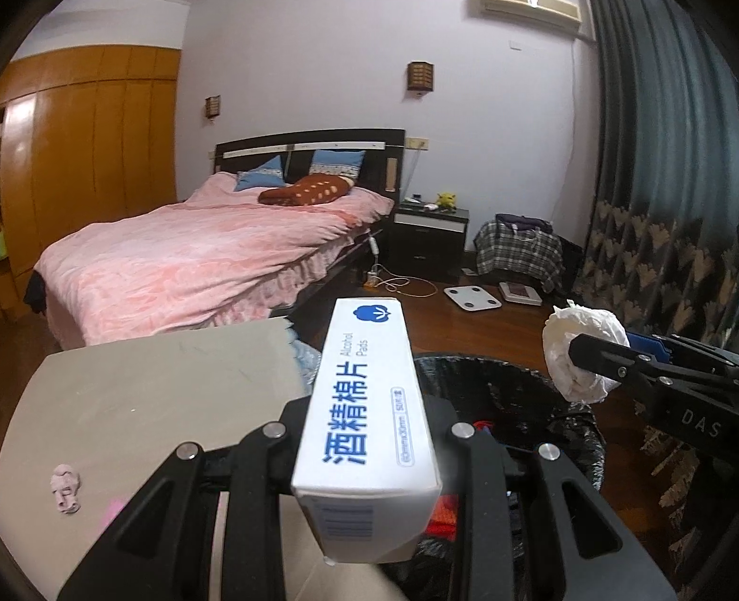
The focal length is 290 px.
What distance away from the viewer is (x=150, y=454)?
232mm

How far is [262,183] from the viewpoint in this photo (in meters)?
2.112

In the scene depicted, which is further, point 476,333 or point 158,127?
point 158,127

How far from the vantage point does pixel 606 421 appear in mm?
828

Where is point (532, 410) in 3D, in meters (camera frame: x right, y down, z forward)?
(0.245, 0.164, 0.368)

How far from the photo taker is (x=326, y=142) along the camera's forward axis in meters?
2.114

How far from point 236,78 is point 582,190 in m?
3.331

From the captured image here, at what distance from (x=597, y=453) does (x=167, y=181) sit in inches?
161.92

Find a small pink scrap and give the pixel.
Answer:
(67,488)

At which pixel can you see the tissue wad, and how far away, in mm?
[560, 347], 142 mm

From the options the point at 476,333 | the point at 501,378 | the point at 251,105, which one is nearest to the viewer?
the point at 501,378

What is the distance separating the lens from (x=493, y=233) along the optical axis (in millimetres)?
1798

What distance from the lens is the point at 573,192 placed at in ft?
5.583

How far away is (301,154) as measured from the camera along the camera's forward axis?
86.49 inches

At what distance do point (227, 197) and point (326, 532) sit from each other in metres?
2.336

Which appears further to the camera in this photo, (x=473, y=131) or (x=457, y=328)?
(x=473, y=131)

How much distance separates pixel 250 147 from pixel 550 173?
261.0 centimetres

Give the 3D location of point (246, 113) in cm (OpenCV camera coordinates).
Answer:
(-120.4, -184.5, 226.0)

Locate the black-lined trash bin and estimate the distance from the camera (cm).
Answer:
(523, 389), 38.6 cm

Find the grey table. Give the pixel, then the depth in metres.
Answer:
(153, 389), 0.322 metres

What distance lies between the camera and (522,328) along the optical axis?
1.467 m
